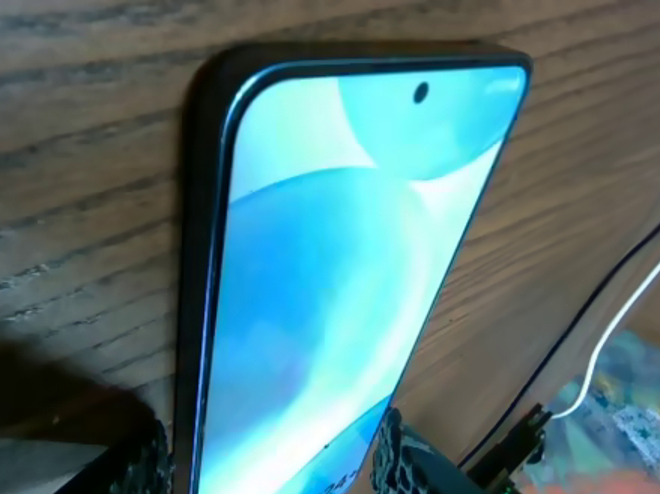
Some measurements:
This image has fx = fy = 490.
Q: Lateral shift needed to align the end effector with the phone located at <345, 134>?
A: Right by 0.011 meters
Q: How far does the camera sit from the phone located at <345, 134>?
A: Approximately 0.071 meters
